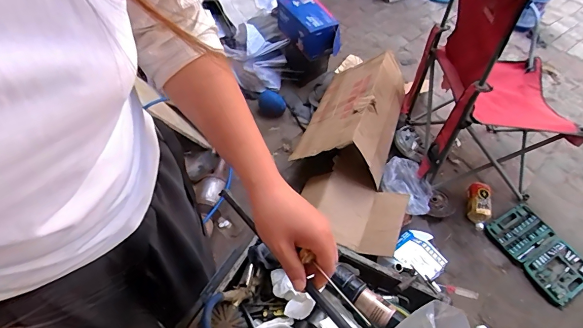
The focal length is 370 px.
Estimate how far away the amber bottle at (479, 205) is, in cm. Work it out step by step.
Endpoints: (478, 181), (478, 229)
True size ~ 20.9 cm
Size in pixels = 229 - 181 = 48 px
Depth = focal length * true size / size in pixels = 370 * 20.9 / 48 = 161.1 cm
